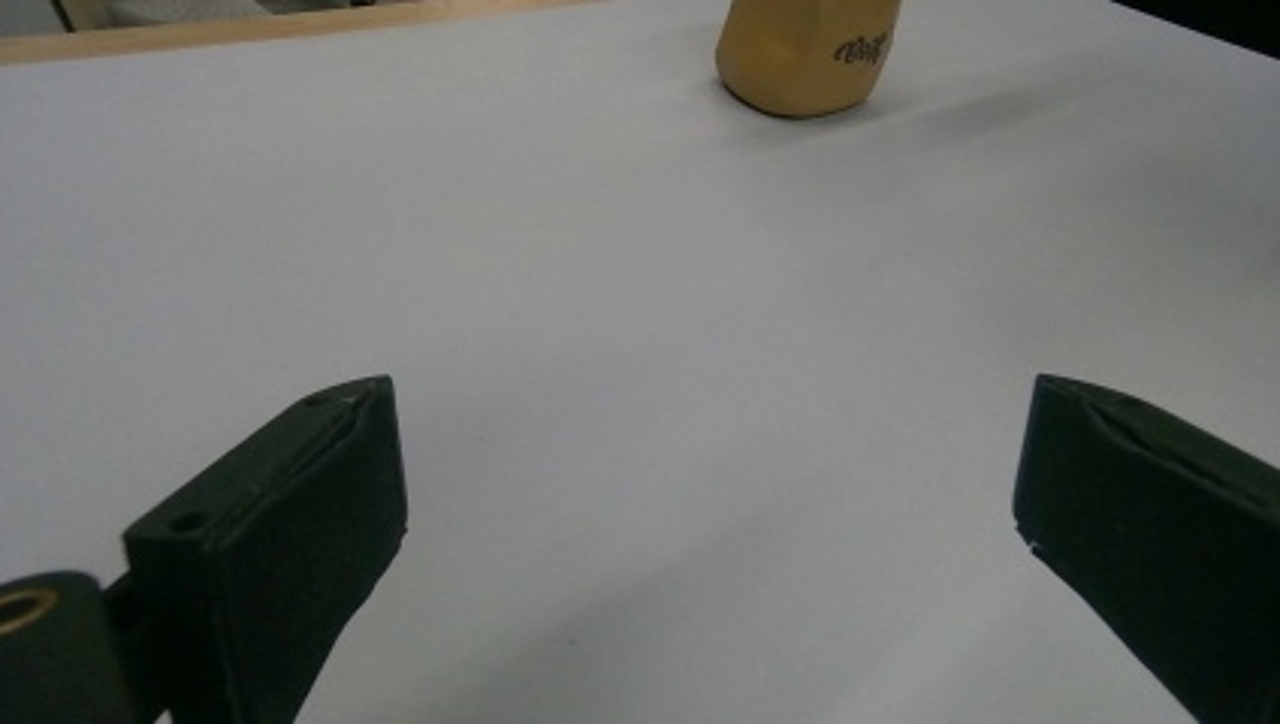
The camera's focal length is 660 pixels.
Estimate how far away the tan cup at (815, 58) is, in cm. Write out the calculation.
Physical size: about 7.9 cm
Edge pixels: (716, 58), (883, 58)
Size in pixels = 883 - 716 = 167 px
Distance from the camera = focal length * physical size / size in pixels = 660 * 7.9 / 167 = 31.2 cm
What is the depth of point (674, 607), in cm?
14.1
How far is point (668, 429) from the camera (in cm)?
17.6
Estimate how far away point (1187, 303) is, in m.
0.242
